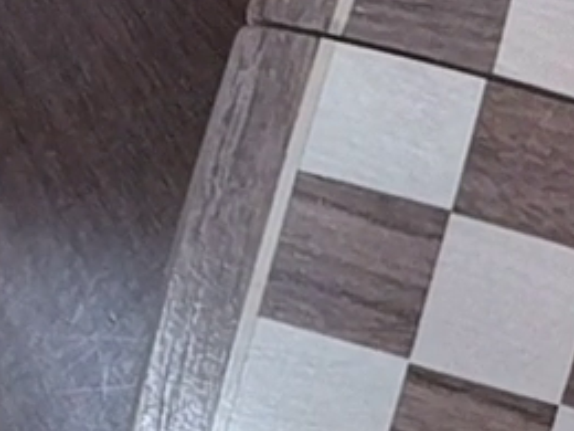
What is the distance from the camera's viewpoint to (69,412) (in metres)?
0.176

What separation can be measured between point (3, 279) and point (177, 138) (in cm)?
5.8

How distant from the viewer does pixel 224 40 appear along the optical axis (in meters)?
0.181

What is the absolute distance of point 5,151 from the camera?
0.617 ft

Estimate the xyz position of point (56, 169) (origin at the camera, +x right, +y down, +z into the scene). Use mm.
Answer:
(-58, -13, 185)

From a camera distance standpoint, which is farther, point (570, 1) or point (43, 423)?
point (43, 423)

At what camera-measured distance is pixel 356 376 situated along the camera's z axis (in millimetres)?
141

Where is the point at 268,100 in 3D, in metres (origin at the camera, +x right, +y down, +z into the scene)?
(-0.004, -0.023, 0.150)

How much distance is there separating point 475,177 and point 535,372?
39 mm

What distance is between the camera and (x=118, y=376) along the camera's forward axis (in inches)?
6.90

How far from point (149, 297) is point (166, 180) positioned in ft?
0.092

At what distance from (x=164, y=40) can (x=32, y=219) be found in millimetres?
55

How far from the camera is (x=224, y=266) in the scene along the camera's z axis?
5.81 inches

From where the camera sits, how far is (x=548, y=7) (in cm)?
14.3

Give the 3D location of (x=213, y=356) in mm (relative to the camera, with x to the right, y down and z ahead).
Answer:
(-15, 28, 146)

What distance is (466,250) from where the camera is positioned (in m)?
0.140

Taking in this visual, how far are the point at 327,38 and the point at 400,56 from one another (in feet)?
0.050

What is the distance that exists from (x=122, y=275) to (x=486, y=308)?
8.7 centimetres

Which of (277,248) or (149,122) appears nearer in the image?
(277,248)

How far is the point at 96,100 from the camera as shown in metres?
0.185

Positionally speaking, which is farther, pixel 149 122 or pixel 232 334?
pixel 149 122
